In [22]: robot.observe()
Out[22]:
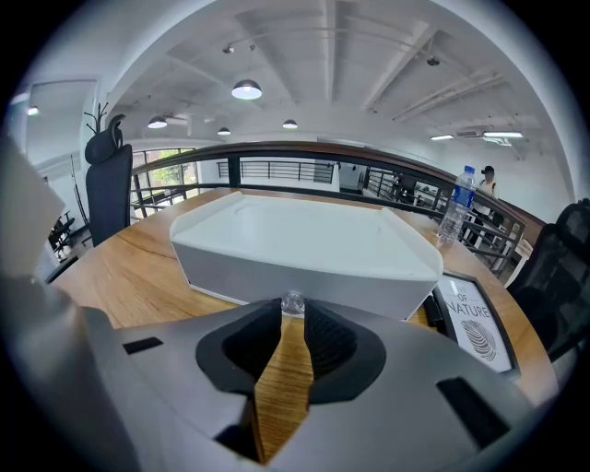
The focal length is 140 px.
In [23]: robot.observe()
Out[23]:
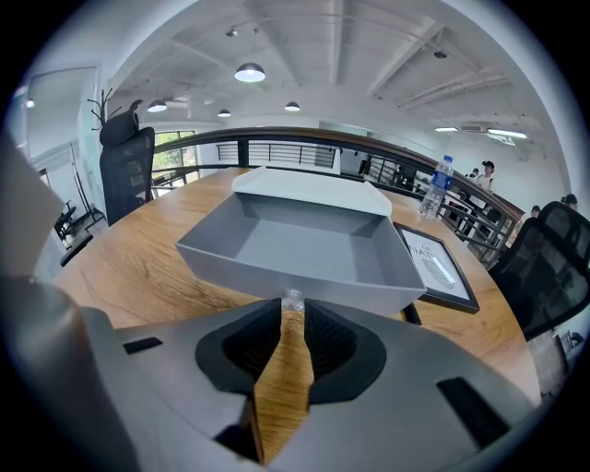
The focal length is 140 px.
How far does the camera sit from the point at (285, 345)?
approx. 4.0 inches
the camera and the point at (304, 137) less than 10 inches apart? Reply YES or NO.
NO
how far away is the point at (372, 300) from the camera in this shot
approx. 4.0 inches
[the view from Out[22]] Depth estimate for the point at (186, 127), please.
approx. 138.0 inches
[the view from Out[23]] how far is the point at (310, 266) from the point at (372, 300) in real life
approx. 2.8 inches
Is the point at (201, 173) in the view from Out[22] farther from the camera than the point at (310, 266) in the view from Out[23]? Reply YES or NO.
YES
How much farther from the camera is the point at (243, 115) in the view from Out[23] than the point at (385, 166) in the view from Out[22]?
176.8 inches
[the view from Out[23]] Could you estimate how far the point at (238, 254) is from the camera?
approx. 6.0 inches
